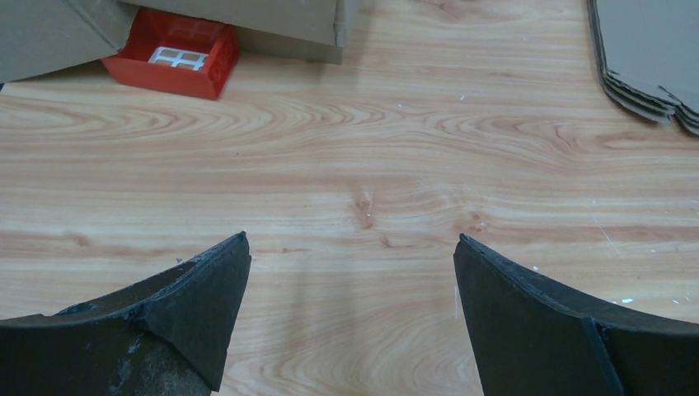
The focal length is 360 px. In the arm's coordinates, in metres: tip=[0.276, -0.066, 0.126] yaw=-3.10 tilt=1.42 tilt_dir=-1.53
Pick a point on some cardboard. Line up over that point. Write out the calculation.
Cardboard: pixel (62, 33)
Where the gripper would land: (343, 308)
Offset right in the image ≈ -0.226 m
Offset up in the image ≈ 0.189 m
Image right, in the arm's axes = (cos(yaw), sin(yaw)) = (cos(-3.10), sin(-3.10)) = (-0.999, -0.042)
Image up, in the arm's axes = (-sin(yaw), cos(yaw)) = (0.042, -0.999)
Move = offset right × image right + offset up × image up = -0.226 × (-0.999, -0.042) + 0.189 × (0.042, -0.999) = (0.234, -0.179) m
Target = tip + move = (0.276, -0.066) + (0.234, -0.179) = (0.510, -0.245) m
Distance to move = √(0.234² + (-0.179)²) = 0.295 m
Lined up already (within 0.02 m)? 0.295 ≥ 0.02, so no
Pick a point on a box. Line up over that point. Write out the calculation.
Box: pixel (178, 55)
Where the gripper would land: (343, 308)
Offset right in the image ≈ -0.163 m
Offset up in the image ≈ 0.225 m
Image right, in the arm's axes = (cos(yaw), sin(yaw)) = (cos(-3.10), sin(-3.10)) = (-0.999, -0.042)
Image up, in the arm's axes = (-sin(yaw), cos(yaw)) = (0.042, -0.999)
Move = offset right × image right + offset up × image up = -0.163 × (-0.999, -0.042) + 0.225 × (0.042, -0.999) = (0.172, -0.218) m
Target = tip + move = (0.276, -0.066) + (0.172, -0.218) = (0.448, -0.284) m
Distance to move = √(0.172² + (-0.218)²) = 0.278 m
Lined up already (within 0.02 m)? 0.278 ≥ 0.02, so no
